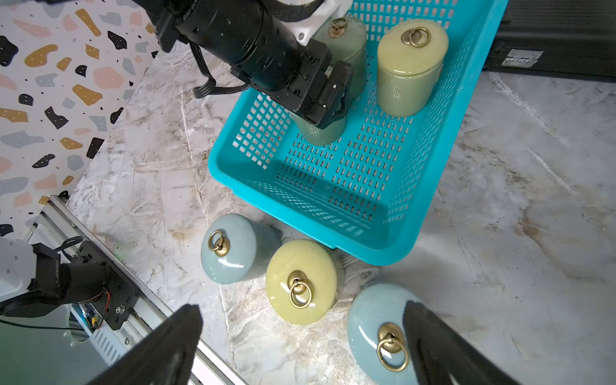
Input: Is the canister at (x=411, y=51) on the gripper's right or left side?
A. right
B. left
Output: A.
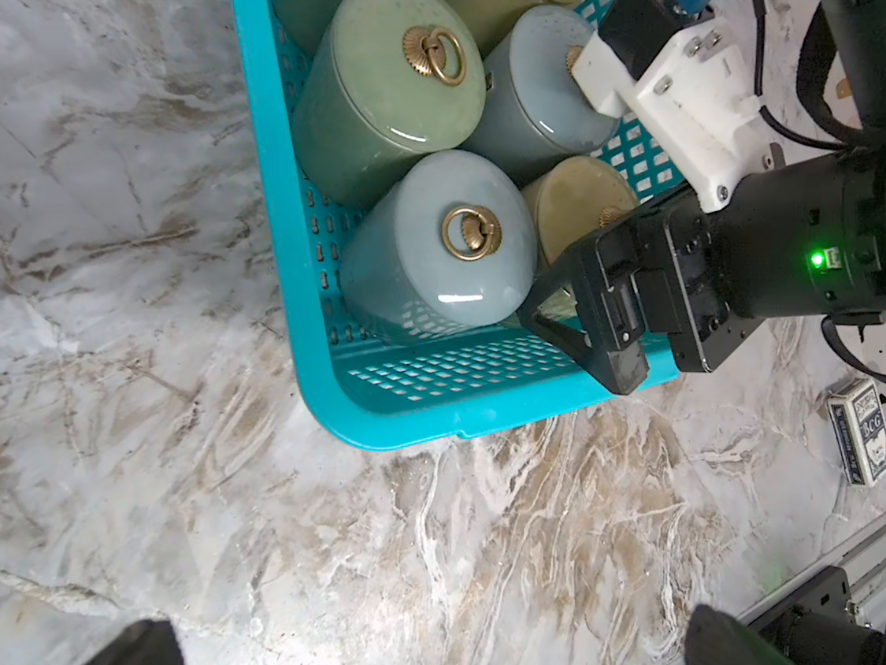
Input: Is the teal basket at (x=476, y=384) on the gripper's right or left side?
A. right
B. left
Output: A.
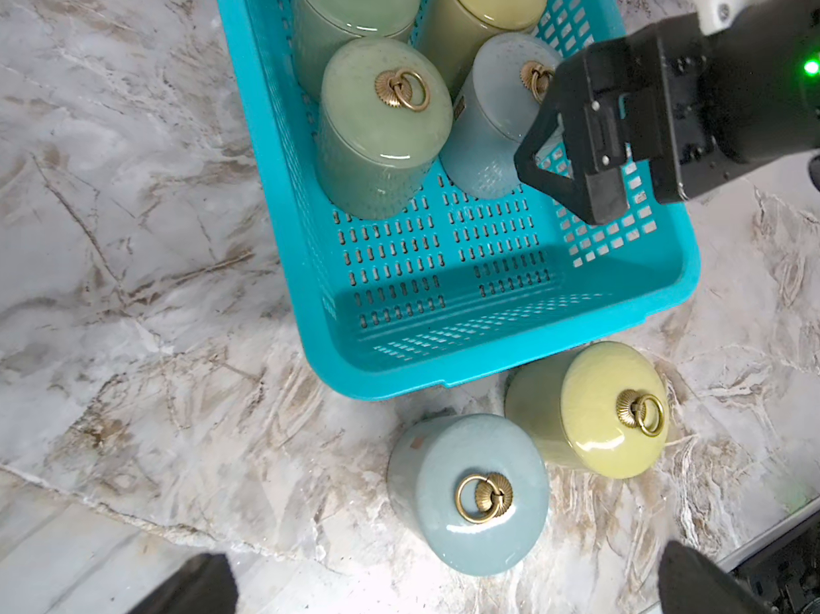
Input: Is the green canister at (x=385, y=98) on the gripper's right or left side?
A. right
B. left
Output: B.
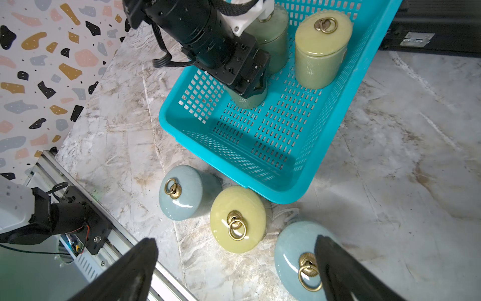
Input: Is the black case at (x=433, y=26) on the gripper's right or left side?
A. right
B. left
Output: A.
